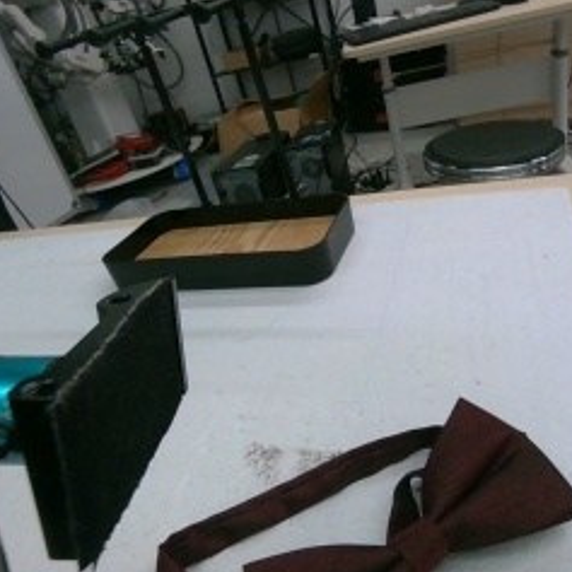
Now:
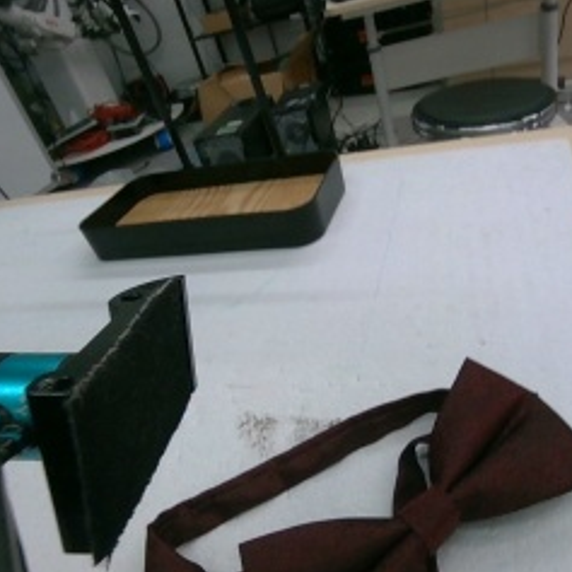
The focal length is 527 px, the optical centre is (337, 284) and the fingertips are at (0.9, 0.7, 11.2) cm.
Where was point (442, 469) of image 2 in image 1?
[432, 501]
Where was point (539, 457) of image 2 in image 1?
[524, 493]
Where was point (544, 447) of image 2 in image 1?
[528, 484]
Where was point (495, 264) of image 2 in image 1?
[494, 307]
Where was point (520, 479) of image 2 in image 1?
[505, 513]
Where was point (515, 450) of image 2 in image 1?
[501, 485]
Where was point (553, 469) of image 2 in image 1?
[537, 505]
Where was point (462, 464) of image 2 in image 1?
[451, 497]
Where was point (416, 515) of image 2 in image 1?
[407, 543]
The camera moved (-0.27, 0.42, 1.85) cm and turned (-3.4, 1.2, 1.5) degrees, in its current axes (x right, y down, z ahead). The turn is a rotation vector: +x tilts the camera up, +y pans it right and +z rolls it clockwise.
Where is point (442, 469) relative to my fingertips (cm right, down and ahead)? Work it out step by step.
Match in image 1: (432, 501)
Lens distortion: small
With the camera's turn undone = (432, 501) rotated by (3.4, -1.2, -1.5) degrees = (424, 462)
Parallax in x = 424 - 442 = -18 px
Pixels from centre = 424 - 337 = 87 px
Depth = (focal length × move right - pixels from centre × move ahead) / parallax = (527 × (-0.27) - 87 × 1.85) / (-18) = (-142.29 - 160.95) / (-18) = -303.24 / (-18) = 16.8 cm
Right of the camera = (x - centre x) × depth / focal length = (442 - 337) × 16.8 / 527 = 3.3 cm
Down from the camera = (y - centre y) × depth / focal length = (469 - 284) × 16.8 / 527 = 5.9 cm
Offset = (right, down, depth) - fingertips = (3.3, 5.9, 16.8) - (0.9, 0.7, 11.2) = (2.4, 5.2, 5.6) cm
Between the fingers? no
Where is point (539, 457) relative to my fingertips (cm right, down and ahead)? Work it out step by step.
Match in image 1: (524, 493)
Lens distortion: small
With the camera's turn undone = (524, 493) rotated by (3.4, -1.2, -1.5) degrees = (513, 452)
Parallax in x = 513 - 539 = -26 px
Pixels from centre = 513 - 337 = 176 px
Depth = (focal length × move right - pixels from centre × move ahead) / parallax = (527 × (-0.27) - 176 × 1.85) / (-26) = (-142.29 - 325.6) / (-26) = -467.89 / (-26) = 18.0 cm
Right of the camera = (x - centre x) × depth / focal length = (539 - 337) × 18.0 / 527 = 6.9 cm
Down from the camera = (y - centre y) × depth / focal length = (457 - 284) × 18.0 / 527 = 5.9 cm
Offset = (right, down, depth) - fingertips = (6.9, 5.9, 18.0) - (0.9, 0.7, 11.2) = (6.0, 5.2, 6.8) cm
Between the fingers? no
